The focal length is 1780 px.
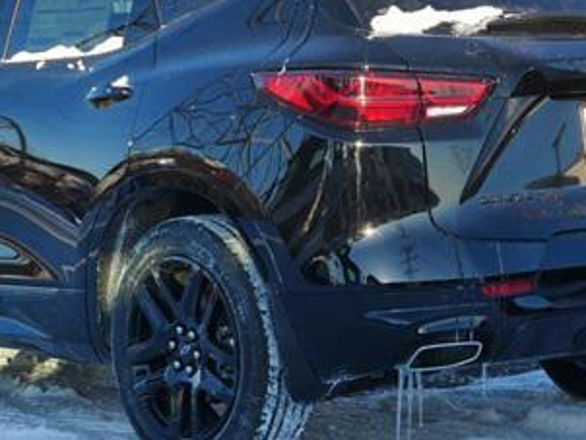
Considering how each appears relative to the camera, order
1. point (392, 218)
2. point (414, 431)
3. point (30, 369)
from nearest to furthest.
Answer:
point (392, 218) < point (414, 431) < point (30, 369)

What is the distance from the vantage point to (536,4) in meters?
5.23

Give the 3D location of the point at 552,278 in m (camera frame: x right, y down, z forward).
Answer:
(0.72, 0.16, 4.99)

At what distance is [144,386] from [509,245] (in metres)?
1.33

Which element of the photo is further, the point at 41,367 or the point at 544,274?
the point at 41,367

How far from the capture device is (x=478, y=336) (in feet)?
16.2

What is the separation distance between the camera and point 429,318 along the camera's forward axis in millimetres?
4904

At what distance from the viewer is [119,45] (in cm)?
574

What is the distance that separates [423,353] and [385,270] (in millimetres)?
268

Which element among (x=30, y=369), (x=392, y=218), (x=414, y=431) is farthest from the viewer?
(x=30, y=369)

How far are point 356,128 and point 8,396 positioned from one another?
2.55m

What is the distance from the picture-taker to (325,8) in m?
5.13

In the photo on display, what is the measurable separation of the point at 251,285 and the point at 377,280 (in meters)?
0.43

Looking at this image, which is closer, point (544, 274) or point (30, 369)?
point (544, 274)

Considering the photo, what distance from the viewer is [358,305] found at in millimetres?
4921

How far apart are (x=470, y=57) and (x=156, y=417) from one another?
5.07ft

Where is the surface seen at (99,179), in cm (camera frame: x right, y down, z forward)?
(-61, -13, 562)

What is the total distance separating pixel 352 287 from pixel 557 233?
59 cm

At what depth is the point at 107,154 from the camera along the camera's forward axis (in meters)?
5.59

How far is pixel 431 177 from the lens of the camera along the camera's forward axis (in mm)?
4880

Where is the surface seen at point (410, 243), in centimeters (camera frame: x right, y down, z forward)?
(32, 6, 488)

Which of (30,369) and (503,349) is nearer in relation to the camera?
(503,349)

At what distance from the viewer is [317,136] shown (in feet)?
16.2
